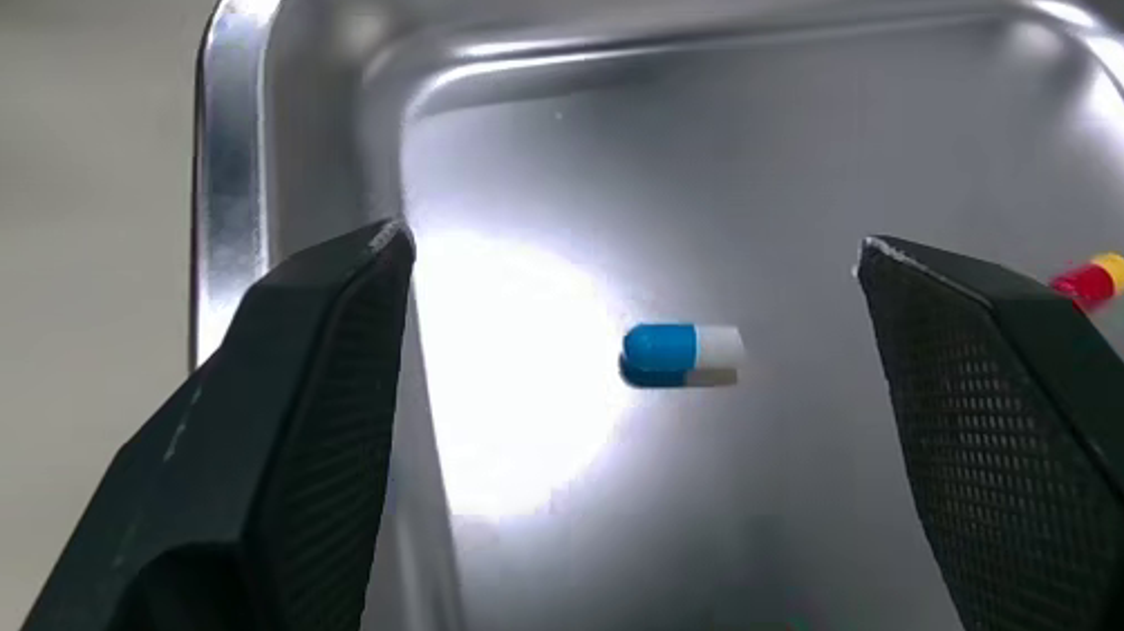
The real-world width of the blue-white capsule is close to 1.1 centimeters.
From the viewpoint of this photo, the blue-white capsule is 14.4 centimeters away.
